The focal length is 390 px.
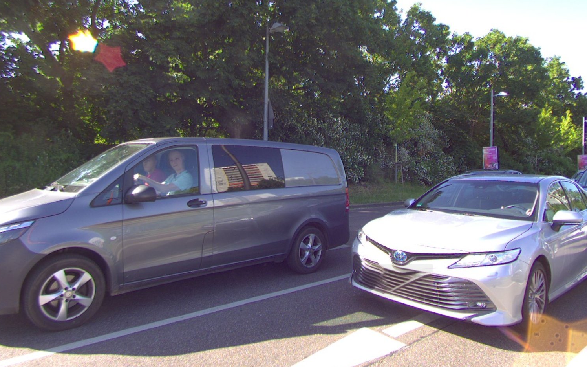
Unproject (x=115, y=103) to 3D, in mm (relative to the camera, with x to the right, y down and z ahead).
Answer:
(-5352, -2296, 11350)

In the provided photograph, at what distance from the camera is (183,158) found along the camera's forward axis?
188 inches

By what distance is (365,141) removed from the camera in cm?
2274

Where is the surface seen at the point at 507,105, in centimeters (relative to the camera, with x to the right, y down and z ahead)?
(1802, -639, 3367)

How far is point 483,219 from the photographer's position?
425 cm

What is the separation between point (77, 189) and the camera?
12.3ft

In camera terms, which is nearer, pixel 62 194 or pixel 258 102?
pixel 62 194

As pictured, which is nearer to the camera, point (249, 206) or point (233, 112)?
point (249, 206)

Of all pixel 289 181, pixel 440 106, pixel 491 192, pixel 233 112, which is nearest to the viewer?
pixel 289 181

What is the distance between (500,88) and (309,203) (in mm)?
27151

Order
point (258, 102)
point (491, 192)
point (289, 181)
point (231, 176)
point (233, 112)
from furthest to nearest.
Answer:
point (233, 112), point (258, 102), point (491, 192), point (289, 181), point (231, 176)

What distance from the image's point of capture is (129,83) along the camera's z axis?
11.4m

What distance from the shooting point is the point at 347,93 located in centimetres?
1742

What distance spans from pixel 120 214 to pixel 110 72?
896 cm

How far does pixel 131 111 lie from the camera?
1173 cm

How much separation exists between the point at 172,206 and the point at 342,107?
21.1 m

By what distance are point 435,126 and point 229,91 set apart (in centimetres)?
1975

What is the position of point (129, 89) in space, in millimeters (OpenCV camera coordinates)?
(-4960, -2734, 11425)

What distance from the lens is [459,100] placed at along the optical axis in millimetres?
34251

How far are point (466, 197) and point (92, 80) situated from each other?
1044 cm

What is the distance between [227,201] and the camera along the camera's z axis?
4671 millimetres

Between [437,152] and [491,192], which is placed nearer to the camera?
[491,192]

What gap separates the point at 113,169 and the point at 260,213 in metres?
1.88
